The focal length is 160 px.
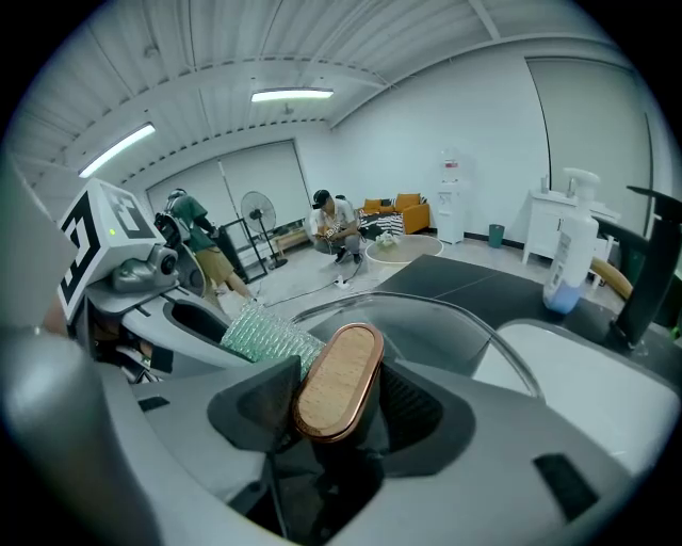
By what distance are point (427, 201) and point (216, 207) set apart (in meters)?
4.098

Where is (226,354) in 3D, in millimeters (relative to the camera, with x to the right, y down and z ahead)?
(-81, 54, 93)

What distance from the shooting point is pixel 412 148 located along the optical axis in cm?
209.1

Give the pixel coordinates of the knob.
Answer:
(339, 381)

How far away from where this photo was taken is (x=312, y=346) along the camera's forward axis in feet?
0.410

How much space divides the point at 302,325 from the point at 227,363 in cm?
13.3

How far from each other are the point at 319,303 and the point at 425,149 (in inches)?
109.02

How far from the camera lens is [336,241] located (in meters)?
1.961

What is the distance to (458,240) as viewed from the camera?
2.047 metres

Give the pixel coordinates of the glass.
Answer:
[458, 325]

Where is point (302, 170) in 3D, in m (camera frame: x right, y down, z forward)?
(-0.914, -2.530, 3.284)

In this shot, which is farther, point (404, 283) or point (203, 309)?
point (404, 283)

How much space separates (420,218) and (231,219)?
372.2 cm

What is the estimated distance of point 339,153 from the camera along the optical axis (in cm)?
339.7

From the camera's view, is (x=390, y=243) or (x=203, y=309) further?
(x=390, y=243)

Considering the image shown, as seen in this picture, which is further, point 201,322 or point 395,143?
point 395,143

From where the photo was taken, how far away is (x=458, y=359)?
124 millimetres

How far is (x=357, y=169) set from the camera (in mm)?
3243

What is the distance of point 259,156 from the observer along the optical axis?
2754mm
